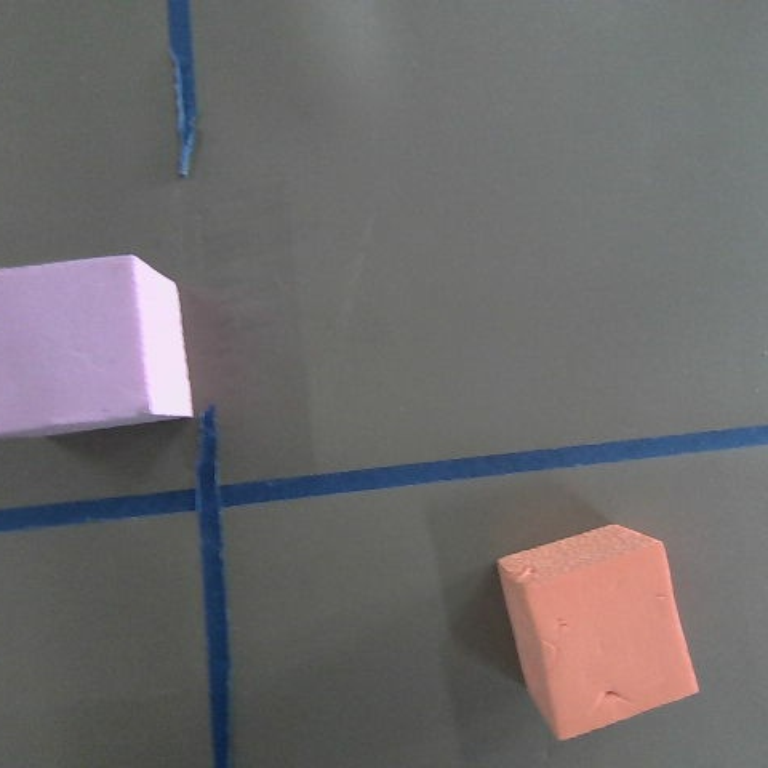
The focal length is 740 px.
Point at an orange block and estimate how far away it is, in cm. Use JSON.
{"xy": [591, 596], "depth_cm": 28.7}
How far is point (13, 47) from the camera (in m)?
0.326
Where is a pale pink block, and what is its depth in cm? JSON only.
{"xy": [79, 336], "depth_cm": 26.8}
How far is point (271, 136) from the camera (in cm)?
34.1
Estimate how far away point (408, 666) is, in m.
0.335
